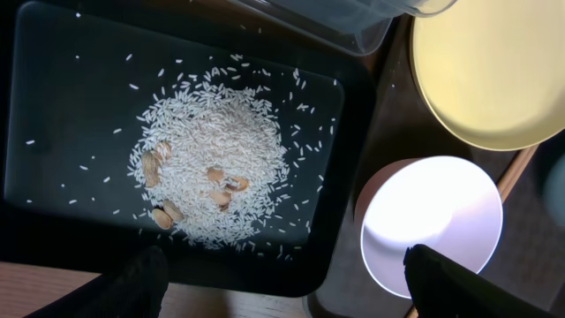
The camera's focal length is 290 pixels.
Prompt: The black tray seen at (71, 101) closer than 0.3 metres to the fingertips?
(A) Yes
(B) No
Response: A

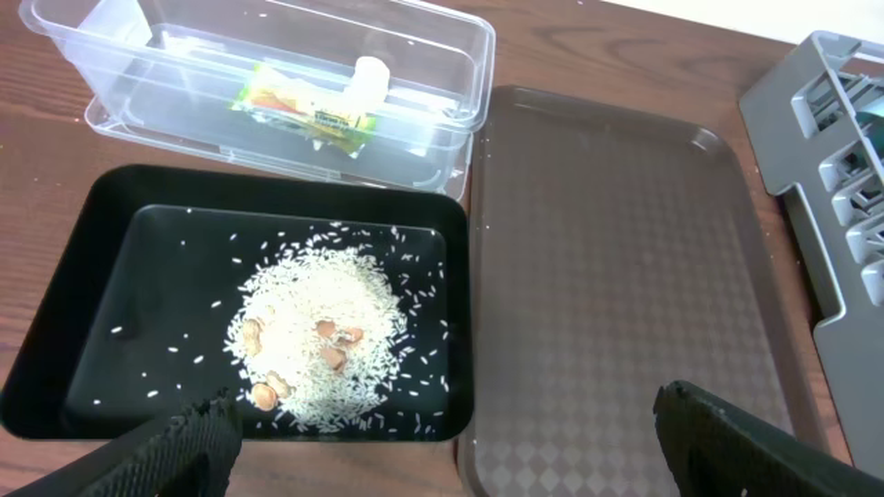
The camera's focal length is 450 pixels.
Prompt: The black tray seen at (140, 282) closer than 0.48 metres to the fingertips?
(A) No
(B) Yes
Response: B

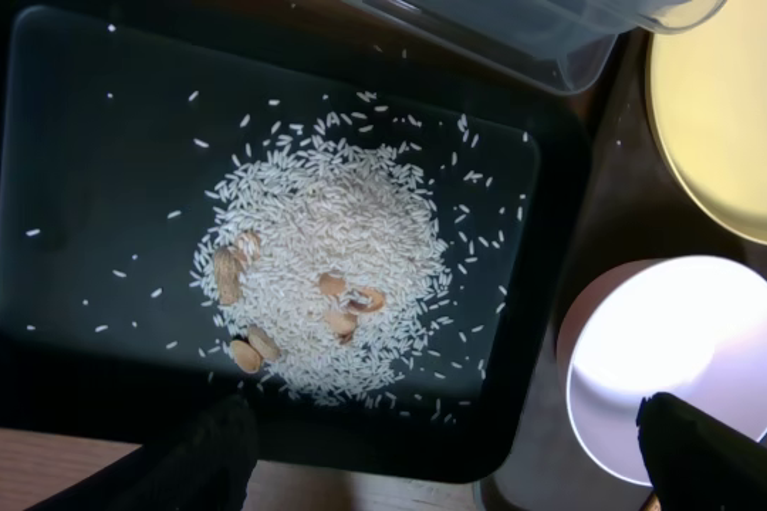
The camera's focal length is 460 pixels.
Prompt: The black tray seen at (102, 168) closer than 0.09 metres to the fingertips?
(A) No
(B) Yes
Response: A

